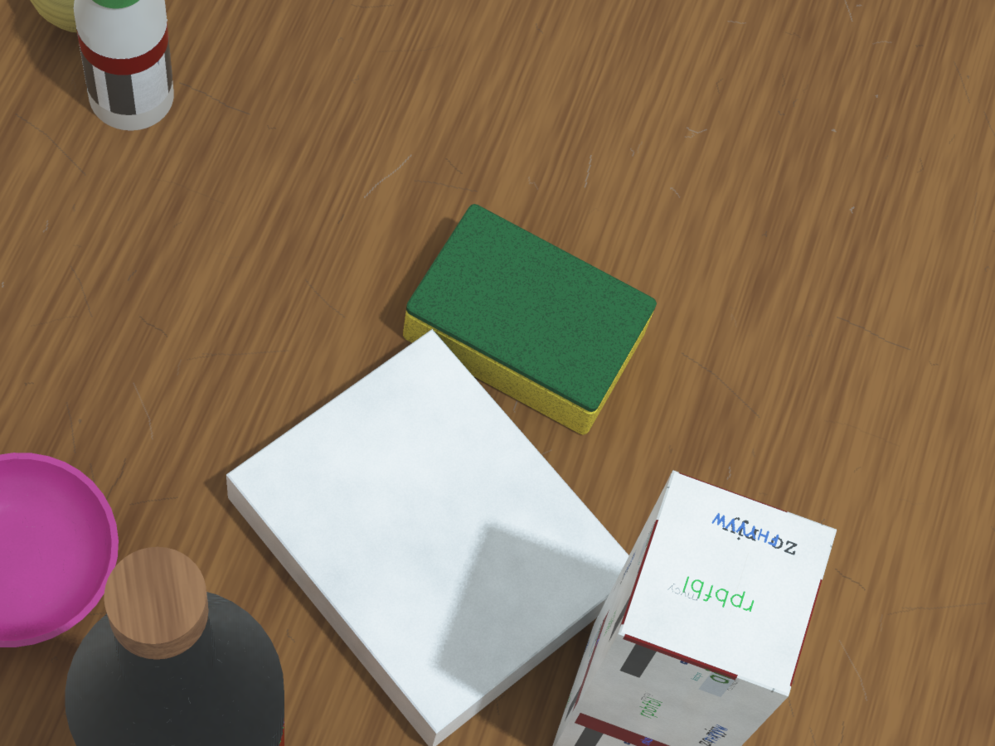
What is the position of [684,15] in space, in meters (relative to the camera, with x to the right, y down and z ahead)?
(0.100, -0.192, 1.042)

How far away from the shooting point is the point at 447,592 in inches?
34.11

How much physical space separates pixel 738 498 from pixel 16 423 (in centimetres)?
37.2

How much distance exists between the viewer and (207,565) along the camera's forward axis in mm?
894

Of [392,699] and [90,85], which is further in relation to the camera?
[90,85]

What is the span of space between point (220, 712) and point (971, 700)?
0.407m

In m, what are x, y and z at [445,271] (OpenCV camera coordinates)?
(-0.025, -0.048, 0.927)

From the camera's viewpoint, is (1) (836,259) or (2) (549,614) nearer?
(2) (549,614)

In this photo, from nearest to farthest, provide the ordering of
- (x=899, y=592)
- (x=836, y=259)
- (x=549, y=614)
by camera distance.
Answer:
(x=549, y=614) → (x=899, y=592) → (x=836, y=259)

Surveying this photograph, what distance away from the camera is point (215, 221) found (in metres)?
0.965

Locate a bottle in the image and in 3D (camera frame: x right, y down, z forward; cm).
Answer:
(173, 664), at (-9.9, 8.9, 59.7)

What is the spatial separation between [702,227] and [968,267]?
0.139 m

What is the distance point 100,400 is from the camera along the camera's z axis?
0.921m

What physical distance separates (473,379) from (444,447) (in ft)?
0.122

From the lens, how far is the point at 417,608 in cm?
86.2

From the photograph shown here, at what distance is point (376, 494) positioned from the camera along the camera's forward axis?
0.882 meters

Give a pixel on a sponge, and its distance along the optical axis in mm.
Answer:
(530, 317), 921 mm

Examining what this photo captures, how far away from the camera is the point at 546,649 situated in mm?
871

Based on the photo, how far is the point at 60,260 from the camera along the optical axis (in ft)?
3.110
